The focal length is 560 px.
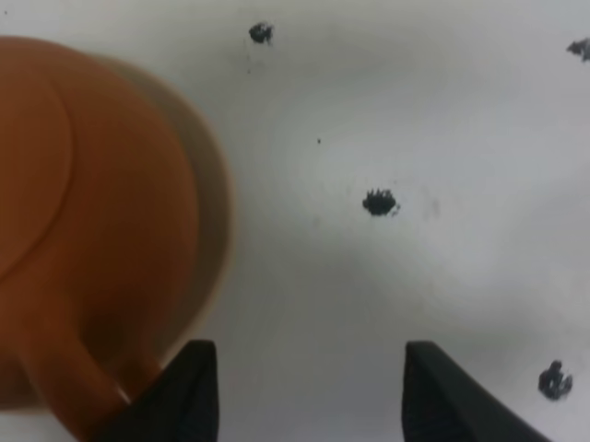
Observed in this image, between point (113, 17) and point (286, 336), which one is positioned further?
point (113, 17)

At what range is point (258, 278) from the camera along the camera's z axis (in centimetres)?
17.4

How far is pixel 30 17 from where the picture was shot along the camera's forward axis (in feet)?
0.664

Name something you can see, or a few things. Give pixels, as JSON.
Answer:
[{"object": "brown teapot", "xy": [93, 231]}]

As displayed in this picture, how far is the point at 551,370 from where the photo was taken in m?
0.165

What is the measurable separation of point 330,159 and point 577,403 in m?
0.103

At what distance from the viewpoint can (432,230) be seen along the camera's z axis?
0.177 m

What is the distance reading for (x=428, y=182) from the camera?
181mm

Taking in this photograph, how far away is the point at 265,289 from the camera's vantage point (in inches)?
6.81

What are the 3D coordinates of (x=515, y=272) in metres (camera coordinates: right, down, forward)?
(0.068, 0.017, 0.173)

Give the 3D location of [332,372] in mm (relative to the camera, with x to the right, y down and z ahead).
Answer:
(11, 45, 166)

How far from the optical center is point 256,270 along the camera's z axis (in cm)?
17.5

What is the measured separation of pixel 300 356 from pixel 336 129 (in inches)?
2.94

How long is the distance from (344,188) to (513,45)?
7.7 centimetres

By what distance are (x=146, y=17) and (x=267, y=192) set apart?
3.11 inches

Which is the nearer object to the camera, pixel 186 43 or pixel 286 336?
pixel 286 336

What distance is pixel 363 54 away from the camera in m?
0.194
